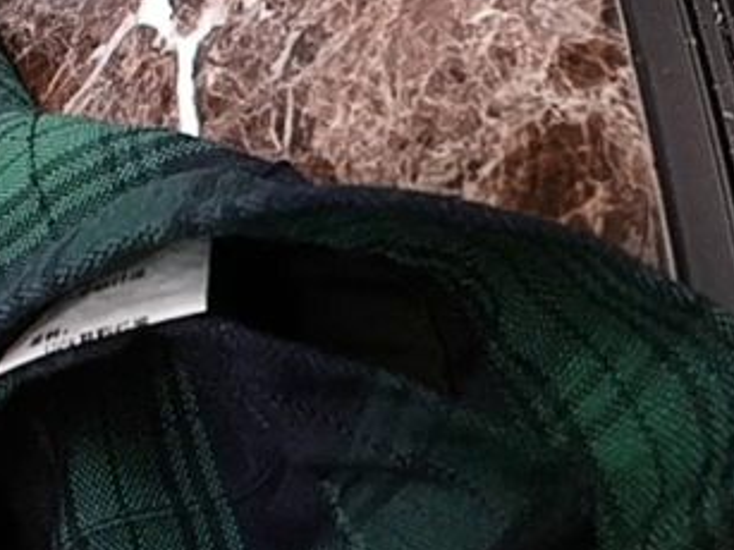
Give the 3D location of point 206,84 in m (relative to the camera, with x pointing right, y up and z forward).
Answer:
(-0.037, 0.043, 0.181)

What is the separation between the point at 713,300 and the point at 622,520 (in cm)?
3.4

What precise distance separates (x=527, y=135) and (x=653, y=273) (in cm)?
4.0

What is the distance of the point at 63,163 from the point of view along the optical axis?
135 mm

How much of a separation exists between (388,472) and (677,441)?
0.037 meters

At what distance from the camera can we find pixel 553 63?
5.14 inches

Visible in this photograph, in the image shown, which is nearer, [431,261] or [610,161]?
[431,261]

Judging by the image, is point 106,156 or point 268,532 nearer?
point 268,532

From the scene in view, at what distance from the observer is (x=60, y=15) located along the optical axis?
0.765 feet

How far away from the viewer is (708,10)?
0.117 m

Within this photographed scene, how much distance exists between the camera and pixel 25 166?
0.455 feet

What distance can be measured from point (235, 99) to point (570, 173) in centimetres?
8.1

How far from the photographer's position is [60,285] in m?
0.101

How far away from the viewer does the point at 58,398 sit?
0.388 feet

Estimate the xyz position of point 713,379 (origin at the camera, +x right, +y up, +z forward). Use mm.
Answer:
(43, -12, 95)

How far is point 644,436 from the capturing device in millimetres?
94

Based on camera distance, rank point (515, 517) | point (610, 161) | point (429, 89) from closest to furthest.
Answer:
1. point (515, 517)
2. point (610, 161)
3. point (429, 89)

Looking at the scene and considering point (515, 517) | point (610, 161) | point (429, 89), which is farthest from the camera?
point (429, 89)

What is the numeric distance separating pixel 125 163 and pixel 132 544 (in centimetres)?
6.0

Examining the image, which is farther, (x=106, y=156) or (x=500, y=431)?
(x=106, y=156)

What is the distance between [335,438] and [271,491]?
0.014 m

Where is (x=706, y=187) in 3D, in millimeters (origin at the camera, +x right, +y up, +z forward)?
(48, 13, 111)

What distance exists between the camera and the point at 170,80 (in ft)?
0.622
